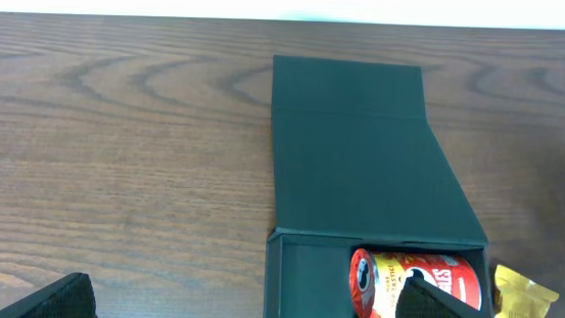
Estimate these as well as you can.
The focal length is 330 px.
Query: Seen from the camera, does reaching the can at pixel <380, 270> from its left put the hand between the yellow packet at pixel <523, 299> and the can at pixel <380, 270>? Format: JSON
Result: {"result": "no"}
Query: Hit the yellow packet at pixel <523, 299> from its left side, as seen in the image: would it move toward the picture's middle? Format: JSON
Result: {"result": "no"}
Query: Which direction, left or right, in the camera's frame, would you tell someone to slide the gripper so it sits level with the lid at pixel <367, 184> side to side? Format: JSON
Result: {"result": "right"}
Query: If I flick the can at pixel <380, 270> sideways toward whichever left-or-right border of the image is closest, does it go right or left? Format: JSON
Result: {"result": "right"}
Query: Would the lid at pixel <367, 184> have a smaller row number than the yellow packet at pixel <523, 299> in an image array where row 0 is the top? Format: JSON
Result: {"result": "yes"}
